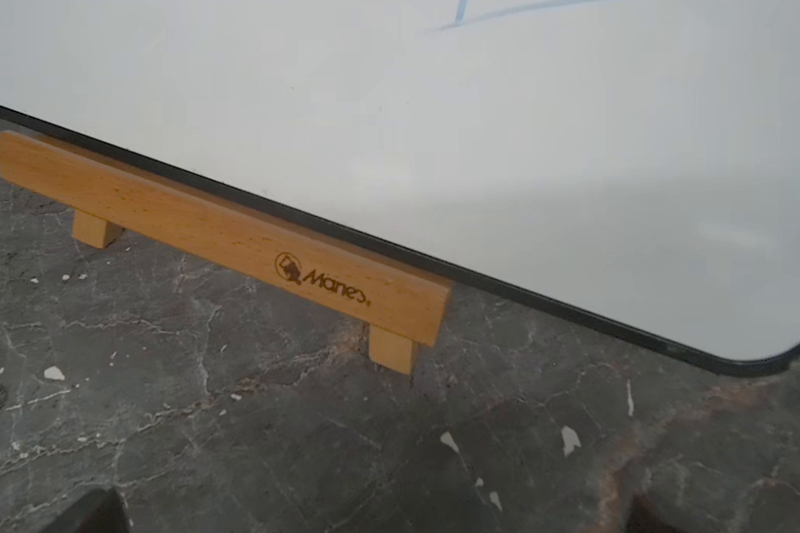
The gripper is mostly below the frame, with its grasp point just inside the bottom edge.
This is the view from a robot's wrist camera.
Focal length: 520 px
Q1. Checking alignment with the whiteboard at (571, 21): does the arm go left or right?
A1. right

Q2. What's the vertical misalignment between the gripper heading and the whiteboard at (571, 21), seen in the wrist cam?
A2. 6.9 centimetres up

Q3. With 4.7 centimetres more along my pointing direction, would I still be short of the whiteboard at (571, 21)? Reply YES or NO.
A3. YES

